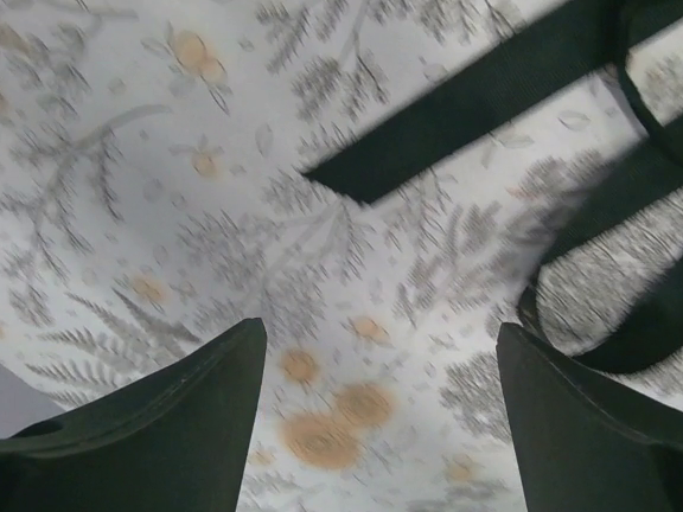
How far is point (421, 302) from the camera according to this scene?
0.717ft

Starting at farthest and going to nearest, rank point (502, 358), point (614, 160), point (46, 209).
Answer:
point (46, 209) > point (614, 160) > point (502, 358)

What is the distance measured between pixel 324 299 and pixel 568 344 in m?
0.109

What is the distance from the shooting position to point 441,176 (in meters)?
0.189

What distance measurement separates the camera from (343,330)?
236mm

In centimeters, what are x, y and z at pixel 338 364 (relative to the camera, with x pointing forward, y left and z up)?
(24.8, 0.1, -5.3)

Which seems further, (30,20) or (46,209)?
(46,209)

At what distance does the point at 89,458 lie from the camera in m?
0.064

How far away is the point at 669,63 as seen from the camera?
0.152 m

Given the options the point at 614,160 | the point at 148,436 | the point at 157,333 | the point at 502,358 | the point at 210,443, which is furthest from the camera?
the point at 157,333

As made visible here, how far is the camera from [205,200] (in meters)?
0.219

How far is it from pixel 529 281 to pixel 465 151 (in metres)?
0.061

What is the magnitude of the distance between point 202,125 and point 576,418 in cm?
17.0

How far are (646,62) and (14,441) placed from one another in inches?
7.24

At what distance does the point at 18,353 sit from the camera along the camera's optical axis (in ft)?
0.983

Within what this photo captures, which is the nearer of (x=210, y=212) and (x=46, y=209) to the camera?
(x=210, y=212)

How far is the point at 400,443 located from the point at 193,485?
18.8cm

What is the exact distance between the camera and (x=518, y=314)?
21.0cm

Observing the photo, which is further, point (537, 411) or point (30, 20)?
point (30, 20)

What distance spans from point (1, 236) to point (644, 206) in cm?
28.3

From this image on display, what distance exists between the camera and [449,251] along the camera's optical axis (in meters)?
0.203

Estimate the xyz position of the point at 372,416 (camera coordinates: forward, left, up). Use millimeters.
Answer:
(261, -17, -83)

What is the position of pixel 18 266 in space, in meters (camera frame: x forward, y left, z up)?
(0.264, 0.157, -0.005)
